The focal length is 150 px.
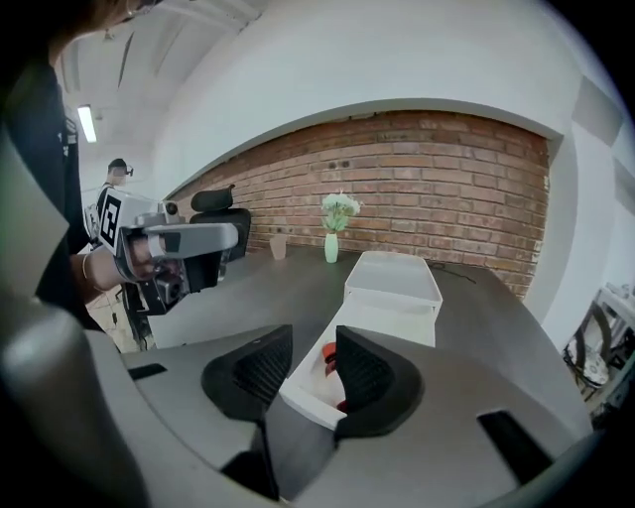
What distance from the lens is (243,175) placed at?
3.364 ft

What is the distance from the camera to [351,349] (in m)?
0.083

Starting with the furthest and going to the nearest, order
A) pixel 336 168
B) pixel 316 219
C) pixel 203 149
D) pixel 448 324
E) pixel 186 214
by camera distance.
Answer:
pixel 186 214 → pixel 203 149 → pixel 316 219 → pixel 336 168 → pixel 448 324

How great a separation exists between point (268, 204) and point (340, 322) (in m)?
0.941

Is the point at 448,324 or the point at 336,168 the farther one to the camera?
the point at 336,168

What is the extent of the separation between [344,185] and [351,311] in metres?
0.625

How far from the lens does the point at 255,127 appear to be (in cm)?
69.2

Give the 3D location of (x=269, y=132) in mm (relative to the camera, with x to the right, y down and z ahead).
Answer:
(-260, -662, 681)

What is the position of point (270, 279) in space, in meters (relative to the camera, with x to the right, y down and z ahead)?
(-0.169, 0.101, 0.532)

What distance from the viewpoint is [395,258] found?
443mm

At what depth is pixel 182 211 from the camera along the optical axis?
1928mm

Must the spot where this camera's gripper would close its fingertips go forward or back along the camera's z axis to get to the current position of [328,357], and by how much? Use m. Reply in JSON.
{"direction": "forward", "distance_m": 0.086}

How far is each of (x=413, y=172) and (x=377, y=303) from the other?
602 mm

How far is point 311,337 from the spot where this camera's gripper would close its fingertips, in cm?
21.8

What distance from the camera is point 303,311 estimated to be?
36.8cm

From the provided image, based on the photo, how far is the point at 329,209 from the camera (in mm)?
600

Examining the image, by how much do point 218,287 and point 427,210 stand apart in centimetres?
90.3

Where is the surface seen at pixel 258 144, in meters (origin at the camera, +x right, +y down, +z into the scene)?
(-0.378, -0.703, 0.821)

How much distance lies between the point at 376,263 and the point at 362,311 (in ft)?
0.529

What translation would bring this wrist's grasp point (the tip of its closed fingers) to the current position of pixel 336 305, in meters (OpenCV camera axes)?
(0.061, 0.089, 0.278)

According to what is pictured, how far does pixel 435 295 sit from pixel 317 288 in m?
0.322

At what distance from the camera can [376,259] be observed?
450mm

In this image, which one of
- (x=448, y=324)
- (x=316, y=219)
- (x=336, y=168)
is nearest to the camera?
(x=448, y=324)

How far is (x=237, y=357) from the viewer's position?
0.173 ft

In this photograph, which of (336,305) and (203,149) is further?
(203,149)

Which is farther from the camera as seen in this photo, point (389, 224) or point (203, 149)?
point (203, 149)

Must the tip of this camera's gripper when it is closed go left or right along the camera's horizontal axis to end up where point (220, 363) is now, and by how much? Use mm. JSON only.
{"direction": "left", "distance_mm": 32}
